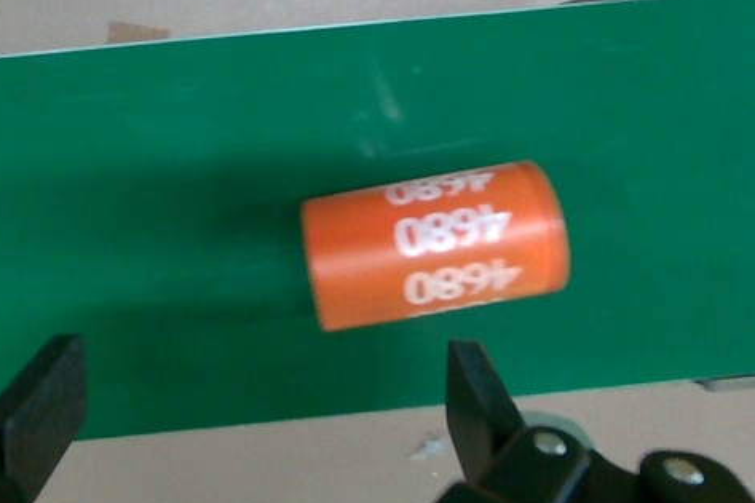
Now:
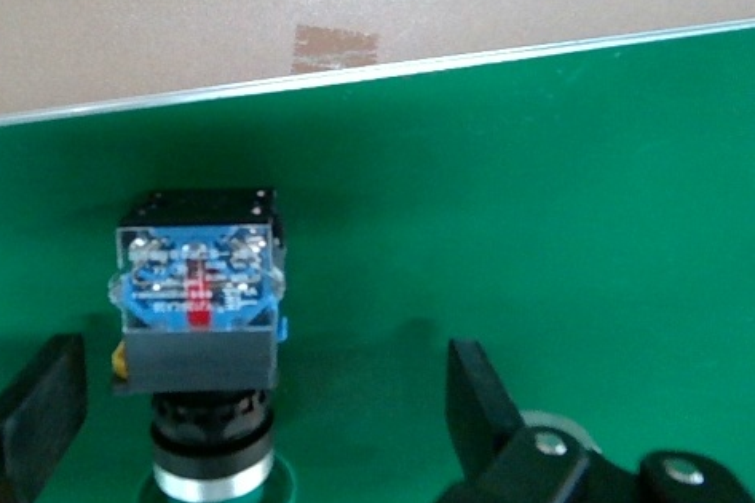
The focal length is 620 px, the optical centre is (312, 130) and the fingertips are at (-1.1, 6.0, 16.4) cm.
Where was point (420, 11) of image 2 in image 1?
[202, 13]
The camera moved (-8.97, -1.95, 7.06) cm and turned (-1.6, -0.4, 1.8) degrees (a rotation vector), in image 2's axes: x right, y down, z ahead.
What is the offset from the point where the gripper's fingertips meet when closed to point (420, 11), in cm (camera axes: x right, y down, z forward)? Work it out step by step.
In image 1: (202, 13)
Lens distortion: small
With the camera's turn undone = (202, 13) rotated by (1.6, 0.4, -1.8) degrees = (202, -1)
Parallax in x = 202 - 420 = -218 px
Pixels from centre = 202 - 312 = -110 px
Depth = (focal length · move right - pixels from centre · move ahead) / parallax = (620 · (-8.97) - (-110) · 7.06) / (-218) = (-5561.4 - (-776.6)) / (-218) = -4784.8 / (-218) = 21.9 cm
Right of the camera = (x - centre x) · depth / focal length = (420 - 312) · 21.9 / 620 = 3.8 cm
Down from the camera = (y - centre y) · depth / focal length = (11 - 130) · 21.9 / 620 = -4.2 cm
From the fingertips = (right, down, depth) - fingertips = (3.8, -4.2, 21.9) - (-1.1, 6.0, 16.4) = (4.9, -10.2, 5.5) cm
Between the fingers? no
